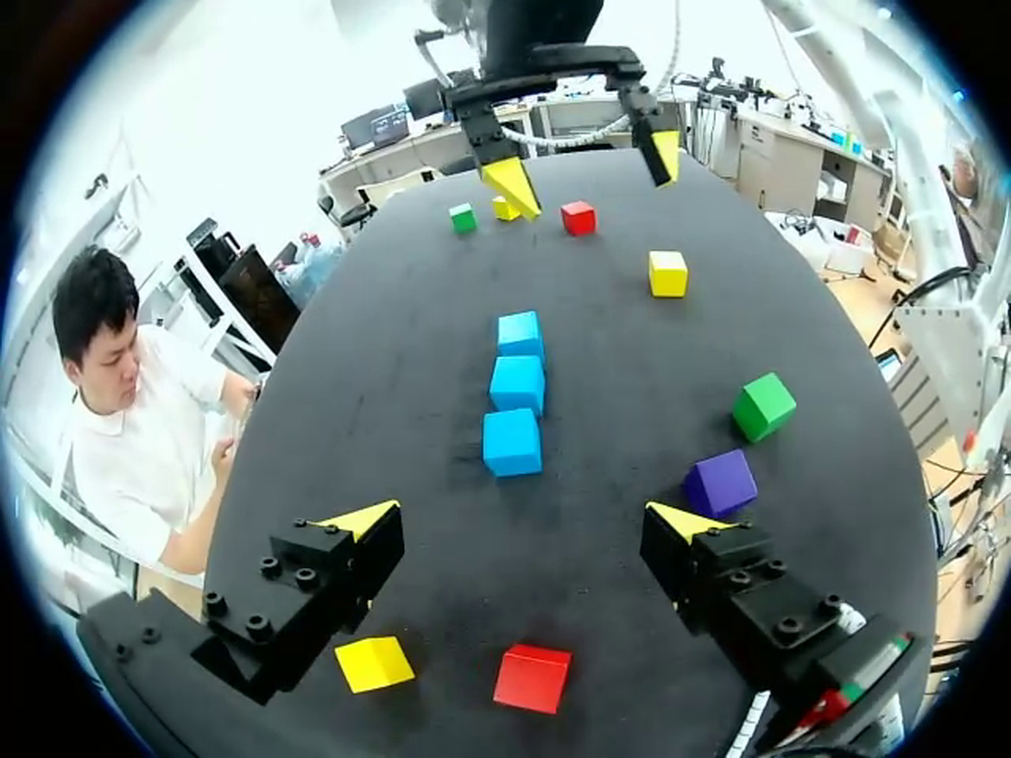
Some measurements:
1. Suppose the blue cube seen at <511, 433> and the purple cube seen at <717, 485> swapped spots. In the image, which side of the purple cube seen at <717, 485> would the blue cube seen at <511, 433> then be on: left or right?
right
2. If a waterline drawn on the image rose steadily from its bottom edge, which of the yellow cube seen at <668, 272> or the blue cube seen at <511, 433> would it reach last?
the yellow cube
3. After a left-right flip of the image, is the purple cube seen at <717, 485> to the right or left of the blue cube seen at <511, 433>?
left
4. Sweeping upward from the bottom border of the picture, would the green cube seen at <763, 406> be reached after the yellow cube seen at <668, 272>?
no
